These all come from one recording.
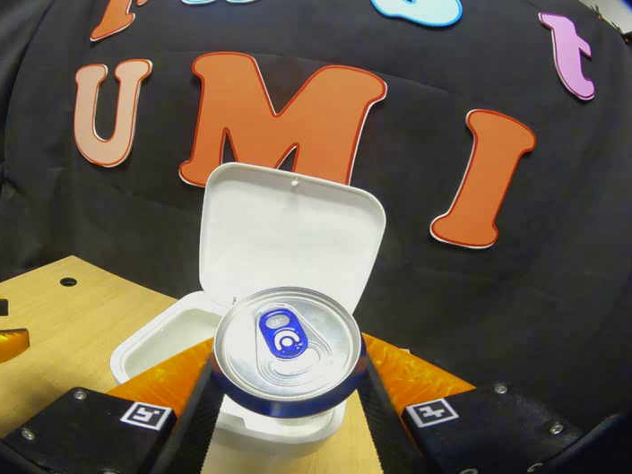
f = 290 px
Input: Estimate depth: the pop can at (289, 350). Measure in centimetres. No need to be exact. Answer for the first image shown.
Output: 11
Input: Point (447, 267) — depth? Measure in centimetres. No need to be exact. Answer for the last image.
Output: 52
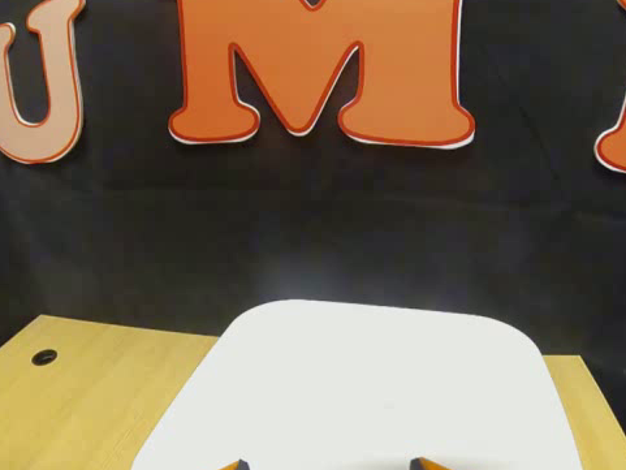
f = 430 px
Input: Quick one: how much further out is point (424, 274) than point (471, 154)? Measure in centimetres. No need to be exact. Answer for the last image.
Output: 10
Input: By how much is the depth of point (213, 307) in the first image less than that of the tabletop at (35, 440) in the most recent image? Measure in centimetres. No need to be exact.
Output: 11
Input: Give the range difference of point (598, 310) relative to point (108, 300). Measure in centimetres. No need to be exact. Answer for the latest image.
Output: -19
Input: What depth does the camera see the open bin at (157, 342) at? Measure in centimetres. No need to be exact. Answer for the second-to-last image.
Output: 25
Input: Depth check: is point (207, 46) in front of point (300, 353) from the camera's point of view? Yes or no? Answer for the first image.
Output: No.
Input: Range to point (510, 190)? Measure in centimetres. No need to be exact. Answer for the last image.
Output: 43
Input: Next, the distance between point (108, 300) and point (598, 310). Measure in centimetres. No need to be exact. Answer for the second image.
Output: 81
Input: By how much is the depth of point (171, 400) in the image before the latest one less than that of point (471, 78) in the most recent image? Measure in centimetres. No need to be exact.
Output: 30
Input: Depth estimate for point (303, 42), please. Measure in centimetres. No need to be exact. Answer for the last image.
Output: 39
